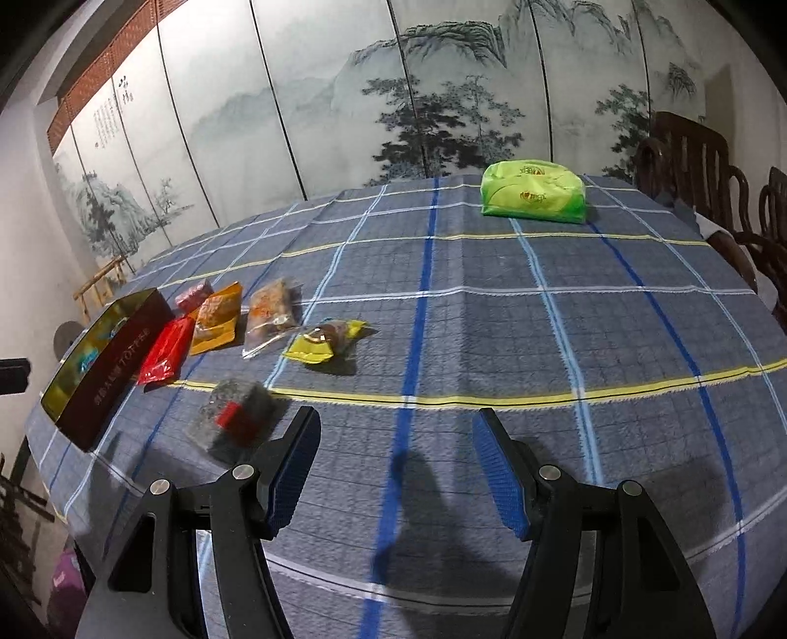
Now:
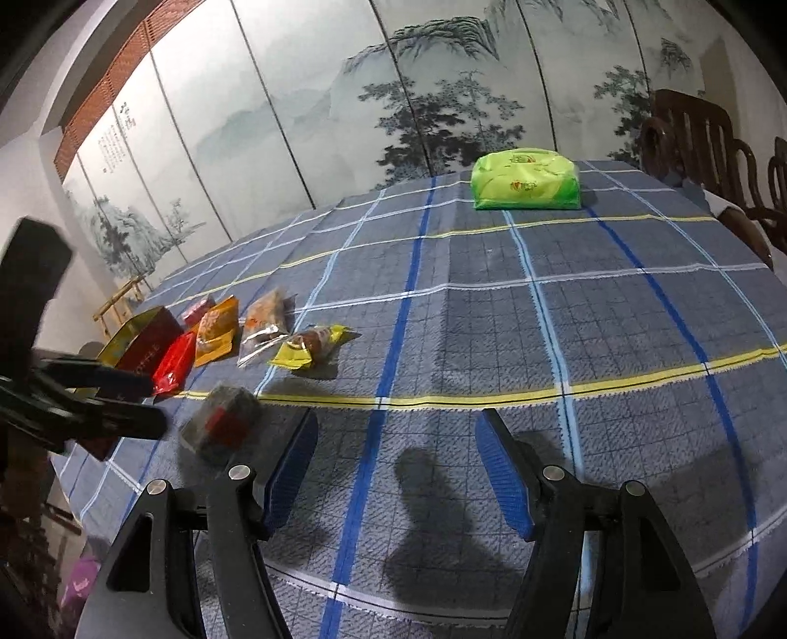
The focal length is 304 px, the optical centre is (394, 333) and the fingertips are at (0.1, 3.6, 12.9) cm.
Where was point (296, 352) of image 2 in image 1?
[315, 346]
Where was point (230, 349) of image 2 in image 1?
[233, 338]
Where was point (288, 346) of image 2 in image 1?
[305, 339]
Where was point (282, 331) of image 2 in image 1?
[292, 322]
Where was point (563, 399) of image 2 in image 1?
[580, 403]
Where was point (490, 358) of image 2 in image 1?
[511, 362]
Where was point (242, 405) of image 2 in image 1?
[256, 400]
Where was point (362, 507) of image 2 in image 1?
[396, 505]
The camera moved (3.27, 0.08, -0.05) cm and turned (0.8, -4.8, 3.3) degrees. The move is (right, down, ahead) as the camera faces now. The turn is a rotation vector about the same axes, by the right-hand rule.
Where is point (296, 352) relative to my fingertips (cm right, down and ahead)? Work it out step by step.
Match in image 1: (315, 346)
Lens distortion: small
Without the rotation = (315, 346) rotated by (-0.8, 4.8, -3.3) degrees = (343, 354)
Disparity in x = 343 - 296 = 47 px
Pixels from centre = 343 - 394 = -51 px
Depth = (focal length * move right - pixels from centre * move ahead) / disparity = (304 * 3.27 - (-51) * (-0.05)) / 47 = (994.08 - 2.55) / 47 = 991.53 / 47 = 21.1 cm
Right of the camera ≈ -7.1 cm
Down from the camera ≈ 1.4 cm
From the fingertips = (right, down, depth) - fingertips = (-7.1, 1.4, 21.1) - (0.1, 3.6, 12.9) = (-7.2, -2.2, 8.2) cm
Between the fingers? no
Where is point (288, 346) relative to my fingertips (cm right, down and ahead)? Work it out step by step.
Match in image 1: (305, 339)
Lens distortion: small
Without the rotation = (305, 339) rotated by (-0.8, 4.8, -3.3) degrees = (333, 347)
Disparity in x = 333 - 288 = 45 px
Pixels from centre = 333 - 394 = -61 px
Depth = (focal length * move right - pixels from centre * move ahead) / disparity = (304 * 3.27 - (-61) * (-0.05)) / 45 = (994.08 - 3.05) / 45 = 991.03 / 45 = 22.0 cm
Right of the camera ≈ -8.0 cm
Down from the camera ≈ 0.9 cm
From the fingertips = (right, down, depth) - fingertips = (-8.0, 0.9, 22.0) - (0.1, 3.6, 12.9) = (-8.1, -2.7, 9.1) cm
Between the fingers? no
